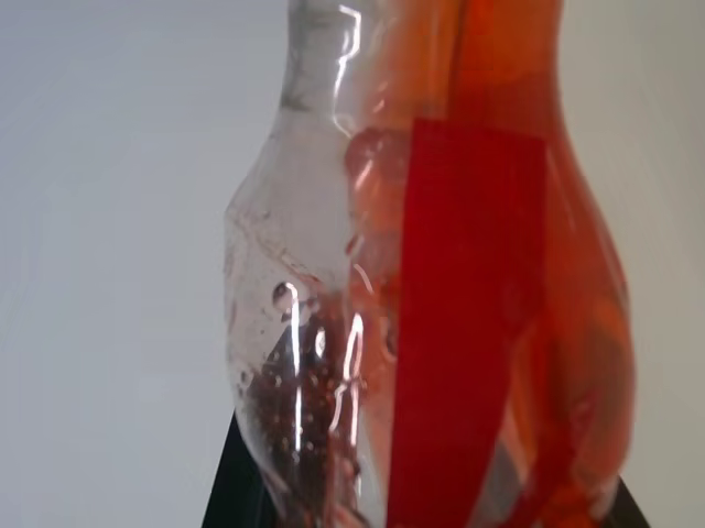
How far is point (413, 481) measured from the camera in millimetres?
70

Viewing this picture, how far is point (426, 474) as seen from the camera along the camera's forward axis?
0.072 m

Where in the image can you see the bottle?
[442,274]

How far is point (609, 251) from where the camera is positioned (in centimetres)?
22.2

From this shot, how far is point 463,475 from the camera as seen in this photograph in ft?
0.234
